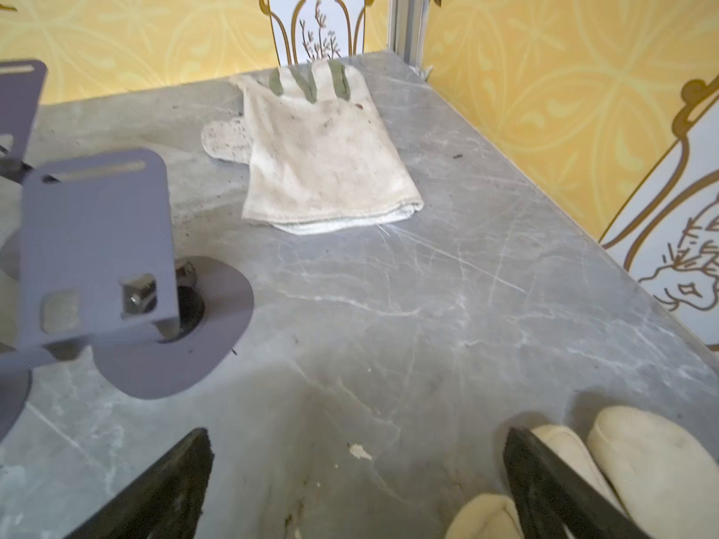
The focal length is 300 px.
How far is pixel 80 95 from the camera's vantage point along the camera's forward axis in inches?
14.72

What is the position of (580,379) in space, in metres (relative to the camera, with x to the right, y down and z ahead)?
(0.114, 0.053, 0.159)

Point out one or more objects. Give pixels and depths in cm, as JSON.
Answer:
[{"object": "hinged rectangular plate", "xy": [94, 234], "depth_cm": 12.5}]

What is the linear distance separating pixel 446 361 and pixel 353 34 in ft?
1.400

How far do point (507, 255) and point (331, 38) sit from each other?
1.210 feet

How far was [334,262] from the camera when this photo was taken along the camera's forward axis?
202mm

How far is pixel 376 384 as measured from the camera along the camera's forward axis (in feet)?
0.512

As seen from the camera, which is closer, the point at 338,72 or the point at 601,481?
the point at 601,481

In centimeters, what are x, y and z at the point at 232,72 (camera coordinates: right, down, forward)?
(-17.1, -24.6, 40.4)

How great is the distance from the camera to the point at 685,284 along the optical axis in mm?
217

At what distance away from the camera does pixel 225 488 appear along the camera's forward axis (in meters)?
0.129

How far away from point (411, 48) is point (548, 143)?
0.245 m

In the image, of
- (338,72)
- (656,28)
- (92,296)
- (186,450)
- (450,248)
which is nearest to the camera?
(186,450)

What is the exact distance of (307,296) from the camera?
0.610 ft

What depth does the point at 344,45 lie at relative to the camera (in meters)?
0.417

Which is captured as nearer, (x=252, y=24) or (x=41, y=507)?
(x=41, y=507)

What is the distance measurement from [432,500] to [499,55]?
401 mm

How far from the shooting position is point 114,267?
4.88 inches
